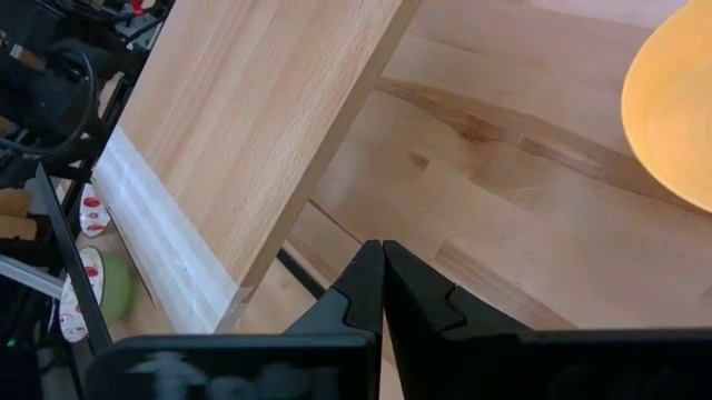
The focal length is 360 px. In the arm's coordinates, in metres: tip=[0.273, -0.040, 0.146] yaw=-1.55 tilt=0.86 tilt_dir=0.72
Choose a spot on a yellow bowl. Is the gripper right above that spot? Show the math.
Yellow bowl: pixel (665, 106)
Where the gripper would land: (519, 279)
Gap right in the image ≈ 0.087 m
Gap up in the image ≈ 0.090 m
Image right, in the arm's axes = (cos(yaw), sin(yaw)) = (cos(-1.55), sin(-1.55)) = (0.021, -1.000)
Image up, in the arm's axes = (-sin(yaw), cos(yaw)) = (1.000, 0.021)
Move = gap right × image right + gap up × image up = 0.087 × (0.021, -1.000) + 0.090 × (1.000, 0.021) = (0.092, -0.085) m
Target = tip + move = (0.273, -0.040) + (0.092, -0.085) = (0.365, -0.125) m
Length of the move = √(0.092² + (-0.085)²) = 0.125 m
Lined up (within 0.02 m)? 0.125 ≥ 0.02, so no
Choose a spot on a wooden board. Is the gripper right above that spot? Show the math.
Wooden board: pixel (263, 70)
Where the gripper would land: (519, 279)
Gap right in the image ≈ -0.075 m
Gap up in the image ≈ 0.101 m
Image right, in the arm's axes = (cos(yaw), sin(yaw)) = (cos(-1.55), sin(-1.55)) = (0.021, -1.000)
Image up, in the arm's axes = (-sin(yaw), cos(yaw)) = (1.000, 0.021)
Move = gap right × image right + gap up × image up = -0.075 × (0.021, -1.000) + 0.101 × (1.000, 0.021) = (0.099, 0.077) m
Target = tip + move = (0.273, -0.040) + (0.099, 0.077) = (0.372, 0.037) m
Length of the move = √(0.099² + 0.077²) = 0.125 m
Lined up (within 0.02 m)? 0.125 ≥ 0.02, so no
